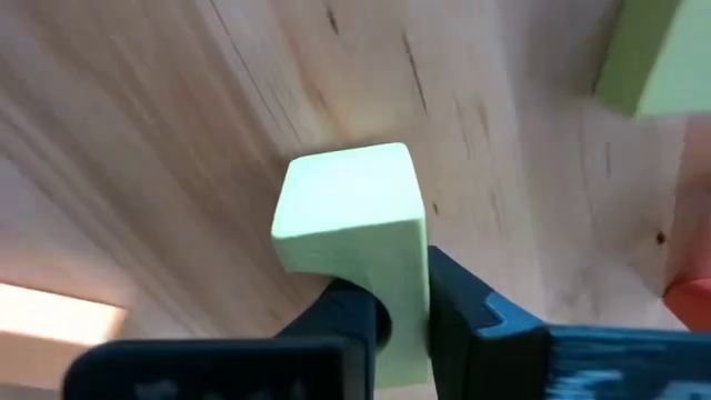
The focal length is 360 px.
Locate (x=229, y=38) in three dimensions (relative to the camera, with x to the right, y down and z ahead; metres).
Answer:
(-0.029, -0.035, 0.078)

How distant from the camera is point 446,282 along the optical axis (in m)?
0.08

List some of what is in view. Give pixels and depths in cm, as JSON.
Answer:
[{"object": "yellow-green block", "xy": [354, 217], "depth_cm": 7.0}]

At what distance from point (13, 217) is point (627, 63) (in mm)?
161

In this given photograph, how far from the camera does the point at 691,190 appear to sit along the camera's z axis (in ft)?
0.37

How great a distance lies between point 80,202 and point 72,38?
4.4cm

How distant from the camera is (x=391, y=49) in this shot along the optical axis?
82mm

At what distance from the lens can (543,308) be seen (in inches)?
5.57

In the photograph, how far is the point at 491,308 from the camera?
0.222 ft

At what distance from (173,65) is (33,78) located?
3.1 cm

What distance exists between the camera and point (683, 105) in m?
0.08

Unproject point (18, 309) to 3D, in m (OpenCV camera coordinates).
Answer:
(-0.100, 0.032, 0.104)

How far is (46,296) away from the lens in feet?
0.35

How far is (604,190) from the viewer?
0.11 metres

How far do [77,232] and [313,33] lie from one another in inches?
3.49

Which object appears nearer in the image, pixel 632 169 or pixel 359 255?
pixel 359 255

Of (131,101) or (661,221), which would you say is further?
(661,221)

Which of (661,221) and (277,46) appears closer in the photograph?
(277,46)
